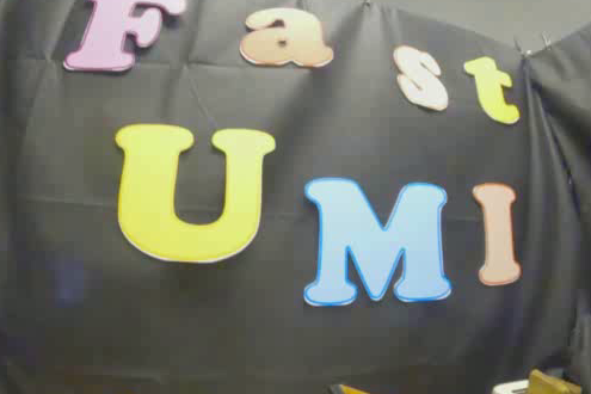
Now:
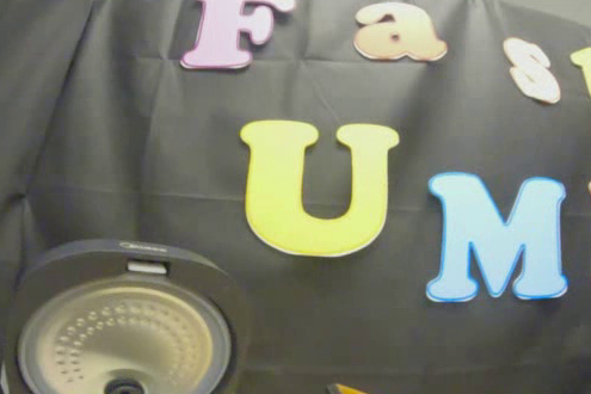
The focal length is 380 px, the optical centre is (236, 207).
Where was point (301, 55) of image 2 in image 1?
[185, 59]
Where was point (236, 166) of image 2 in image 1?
[110, 170]
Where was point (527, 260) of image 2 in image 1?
[407, 264]
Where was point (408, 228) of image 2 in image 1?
[285, 233]
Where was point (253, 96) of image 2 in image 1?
[133, 99]
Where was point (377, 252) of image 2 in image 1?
[252, 257]
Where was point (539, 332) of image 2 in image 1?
[424, 334]
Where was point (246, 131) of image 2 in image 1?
[121, 135]
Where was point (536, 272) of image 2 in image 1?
[418, 275]
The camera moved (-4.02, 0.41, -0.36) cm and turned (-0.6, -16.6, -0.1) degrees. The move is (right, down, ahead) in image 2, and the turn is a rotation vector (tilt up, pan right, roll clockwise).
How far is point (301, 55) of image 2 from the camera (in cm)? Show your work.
Same point in image 1: (185, 59)
Lens distortion: too large to triangulate
Depth ≈ 94.4 cm
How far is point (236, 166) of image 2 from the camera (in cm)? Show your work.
Same point in image 1: (110, 170)
Lens distortion: too large to triangulate
Depth ≈ 88.0 cm
